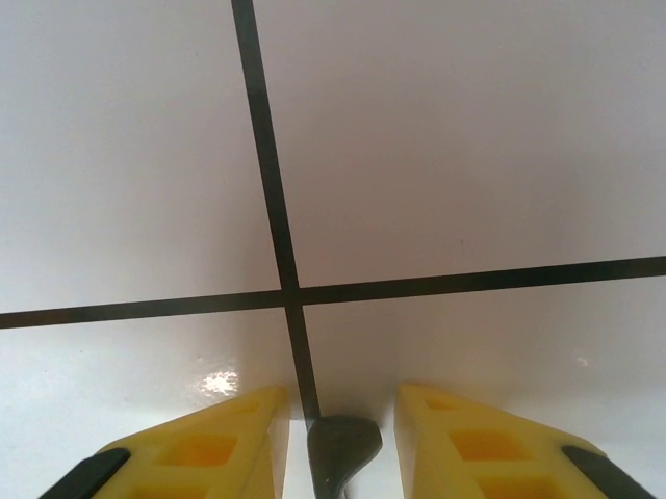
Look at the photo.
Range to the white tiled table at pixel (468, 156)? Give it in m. 0.076 m
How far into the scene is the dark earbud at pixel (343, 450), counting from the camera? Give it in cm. 8.9 cm
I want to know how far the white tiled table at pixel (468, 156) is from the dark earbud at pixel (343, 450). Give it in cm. 6.6 cm
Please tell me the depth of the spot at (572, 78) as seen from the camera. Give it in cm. 7.1 cm
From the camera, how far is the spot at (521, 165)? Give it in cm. 7.6 cm
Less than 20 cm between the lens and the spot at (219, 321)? yes
